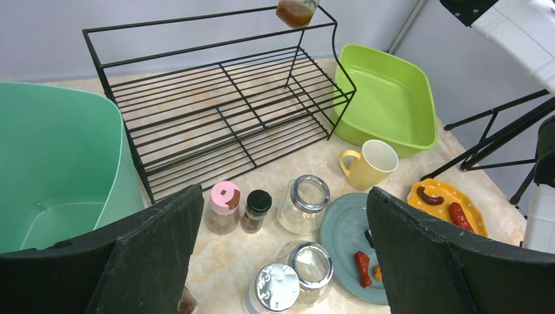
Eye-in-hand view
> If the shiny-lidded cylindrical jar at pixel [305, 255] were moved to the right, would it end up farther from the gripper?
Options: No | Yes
Yes
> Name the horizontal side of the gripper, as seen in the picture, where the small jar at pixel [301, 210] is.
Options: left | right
right
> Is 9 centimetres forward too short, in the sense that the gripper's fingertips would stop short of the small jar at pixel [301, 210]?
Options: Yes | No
Yes
